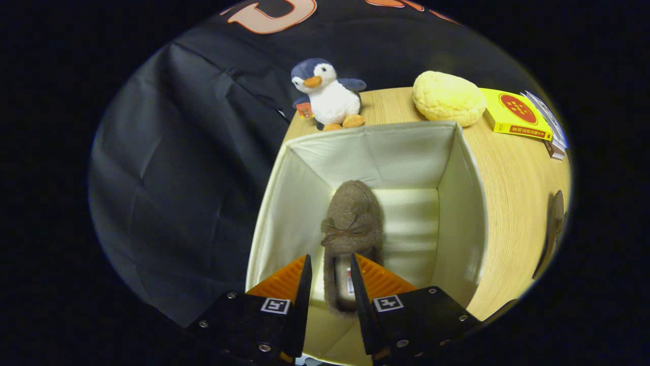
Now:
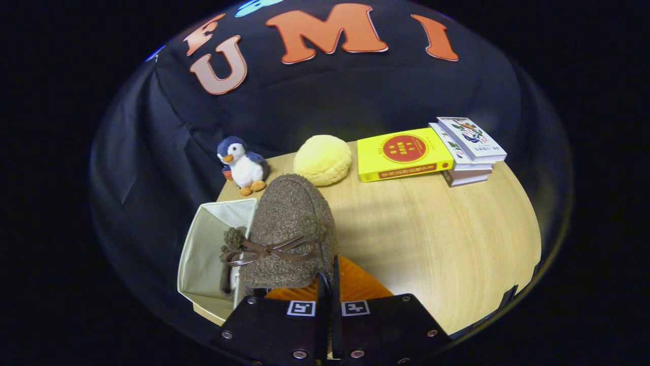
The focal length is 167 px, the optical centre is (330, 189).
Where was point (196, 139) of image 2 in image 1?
[242, 83]
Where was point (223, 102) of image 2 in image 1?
[279, 40]
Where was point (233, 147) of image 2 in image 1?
[322, 68]
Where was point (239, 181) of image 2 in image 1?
[325, 115]
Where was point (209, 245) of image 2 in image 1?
[302, 218]
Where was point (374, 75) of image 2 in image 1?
out of view
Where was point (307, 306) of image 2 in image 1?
on the gripper
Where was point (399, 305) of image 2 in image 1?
on the gripper
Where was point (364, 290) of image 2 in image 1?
on the gripper
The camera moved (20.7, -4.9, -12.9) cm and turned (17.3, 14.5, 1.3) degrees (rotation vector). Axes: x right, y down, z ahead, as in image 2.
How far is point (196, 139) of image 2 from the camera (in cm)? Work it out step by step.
Match in image 1: (242, 83)
Lens distortion: too large to triangulate
Depth ~ 69.3 cm
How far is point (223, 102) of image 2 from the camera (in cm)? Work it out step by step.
Match in image 1: (279, 40)
Lens distortion: too large to triangulate
Depth ~ 54.6 cm
